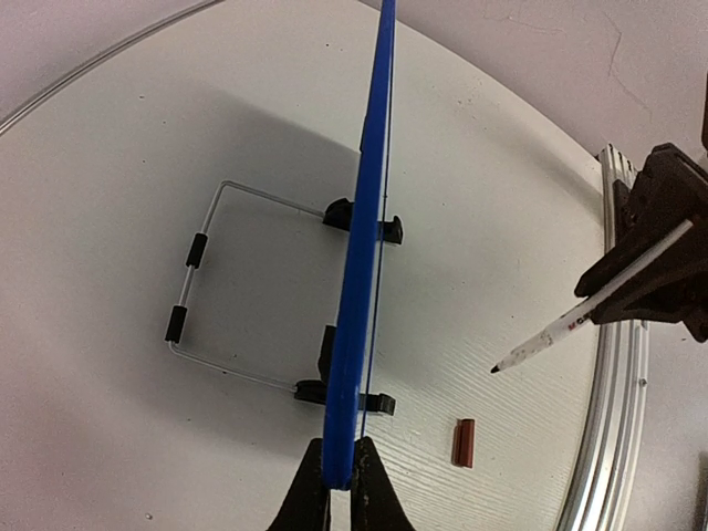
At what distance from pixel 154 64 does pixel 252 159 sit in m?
0.20

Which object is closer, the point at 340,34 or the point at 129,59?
the point at 129,59

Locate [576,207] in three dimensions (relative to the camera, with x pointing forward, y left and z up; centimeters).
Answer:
(48.6, -34.7, 7.6)

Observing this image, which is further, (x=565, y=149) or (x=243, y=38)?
(x=565, y=149)

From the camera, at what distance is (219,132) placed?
0.36 metres

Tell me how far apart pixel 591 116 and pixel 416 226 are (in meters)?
0.50

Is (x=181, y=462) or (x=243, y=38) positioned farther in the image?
(x=243, y=38)

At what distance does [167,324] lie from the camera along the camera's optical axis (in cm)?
26.2

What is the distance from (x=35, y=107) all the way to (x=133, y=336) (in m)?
0.32

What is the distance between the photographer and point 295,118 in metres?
0.40

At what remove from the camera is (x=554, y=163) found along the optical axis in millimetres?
523

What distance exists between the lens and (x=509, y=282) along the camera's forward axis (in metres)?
0.38

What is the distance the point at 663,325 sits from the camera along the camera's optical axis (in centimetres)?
43.1

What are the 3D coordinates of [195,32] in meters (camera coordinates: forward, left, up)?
(0.431, 0.207, 0.314)

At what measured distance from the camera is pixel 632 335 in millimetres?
395

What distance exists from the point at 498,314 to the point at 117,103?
1.526 ft

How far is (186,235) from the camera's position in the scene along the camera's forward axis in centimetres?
29.9
